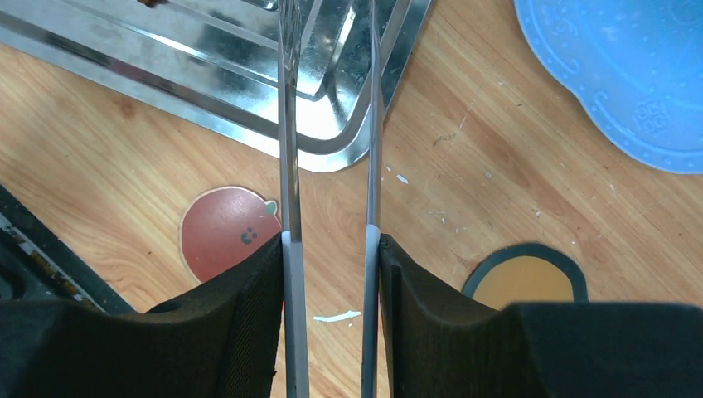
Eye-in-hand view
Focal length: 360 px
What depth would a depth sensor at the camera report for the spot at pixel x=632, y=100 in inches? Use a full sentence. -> From the lens, the spot at pixel x=632, y=100 is about 8.0 inches away.
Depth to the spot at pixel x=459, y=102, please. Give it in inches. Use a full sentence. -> Along the camera's viewing axis, the spot at pixel x=459, y=102 is 8.7 inches out.
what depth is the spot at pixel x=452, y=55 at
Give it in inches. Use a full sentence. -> The range from the camera to the spot at pixel x=452, y=55 is 8.6 inches.
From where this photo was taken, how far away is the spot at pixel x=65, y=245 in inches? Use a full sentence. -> Along the camera's viewing axis, the spot at pixel x=65, y=245 is 11.2 inches out.
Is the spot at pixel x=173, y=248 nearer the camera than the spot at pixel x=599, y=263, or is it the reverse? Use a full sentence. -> For the spot at pixel x=173, y=248 versus the spot at pixel x=599, y=263, closer to the camera is the spot at pixel x=599, y=263.
